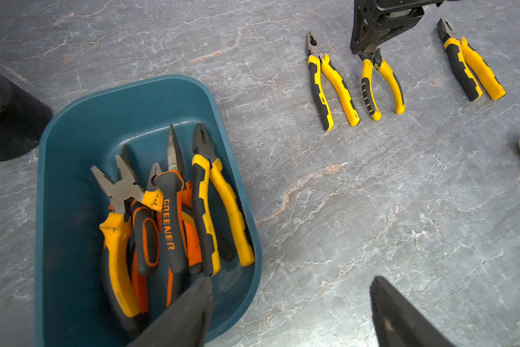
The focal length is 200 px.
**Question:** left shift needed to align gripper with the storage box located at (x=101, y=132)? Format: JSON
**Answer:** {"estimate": true}

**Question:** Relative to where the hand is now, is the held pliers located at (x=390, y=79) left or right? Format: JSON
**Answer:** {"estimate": "right"}

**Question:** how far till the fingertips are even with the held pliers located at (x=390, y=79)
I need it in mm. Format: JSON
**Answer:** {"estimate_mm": 255}

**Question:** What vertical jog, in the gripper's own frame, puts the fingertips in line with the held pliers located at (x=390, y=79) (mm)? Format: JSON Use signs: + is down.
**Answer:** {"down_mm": -72}

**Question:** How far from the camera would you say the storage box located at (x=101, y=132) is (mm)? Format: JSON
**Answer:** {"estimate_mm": 234}

